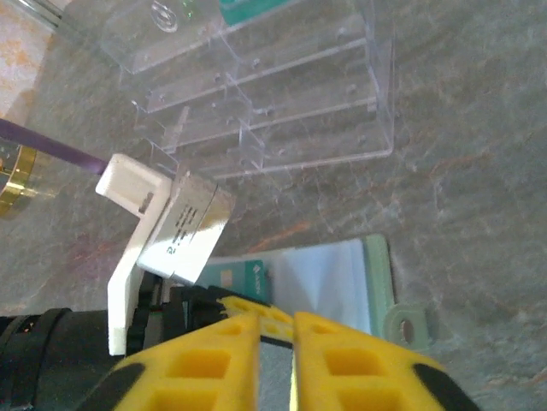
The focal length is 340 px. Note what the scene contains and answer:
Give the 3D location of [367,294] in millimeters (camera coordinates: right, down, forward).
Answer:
(51, 52, 187)

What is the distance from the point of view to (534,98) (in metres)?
0.174

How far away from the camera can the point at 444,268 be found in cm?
17.3

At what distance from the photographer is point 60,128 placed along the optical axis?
50.0cm

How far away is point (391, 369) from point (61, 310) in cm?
15.5

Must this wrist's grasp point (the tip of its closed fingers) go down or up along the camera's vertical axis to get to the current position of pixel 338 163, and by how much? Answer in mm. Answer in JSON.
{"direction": "up", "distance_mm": 62}

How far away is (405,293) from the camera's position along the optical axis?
17.9 centimetres

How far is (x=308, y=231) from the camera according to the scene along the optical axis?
22.2 centimetres

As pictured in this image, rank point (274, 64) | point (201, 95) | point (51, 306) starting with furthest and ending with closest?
point (51, 306) → point (201, 95) → point (274, 64)

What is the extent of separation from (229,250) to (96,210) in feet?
0.681

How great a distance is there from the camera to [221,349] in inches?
2.80

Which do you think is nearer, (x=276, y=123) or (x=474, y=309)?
(x=474, y=309)

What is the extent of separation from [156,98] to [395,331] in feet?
0.804

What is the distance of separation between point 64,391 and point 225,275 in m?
0.119

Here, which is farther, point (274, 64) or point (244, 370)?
point (274, 64)

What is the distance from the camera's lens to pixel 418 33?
0.730 ft

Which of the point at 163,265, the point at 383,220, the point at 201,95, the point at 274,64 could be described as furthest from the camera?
the point at 201,95

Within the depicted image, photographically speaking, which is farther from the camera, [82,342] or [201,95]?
[201,95]

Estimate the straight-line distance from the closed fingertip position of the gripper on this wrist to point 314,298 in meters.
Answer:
0.115

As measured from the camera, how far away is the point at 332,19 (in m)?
0.201

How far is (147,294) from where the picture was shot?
0.160 meters

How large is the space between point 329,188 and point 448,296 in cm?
9.5

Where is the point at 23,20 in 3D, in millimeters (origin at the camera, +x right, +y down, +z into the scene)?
(-526, -378, 689)

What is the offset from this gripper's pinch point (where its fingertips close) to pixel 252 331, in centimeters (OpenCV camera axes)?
(-0.6, -0.5, -1.4)

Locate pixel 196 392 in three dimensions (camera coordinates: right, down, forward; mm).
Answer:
(-14, 34, 59)

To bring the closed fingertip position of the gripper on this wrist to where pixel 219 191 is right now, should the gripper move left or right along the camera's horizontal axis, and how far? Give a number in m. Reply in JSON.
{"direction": "left", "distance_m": 0.024}

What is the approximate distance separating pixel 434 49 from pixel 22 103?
777mm
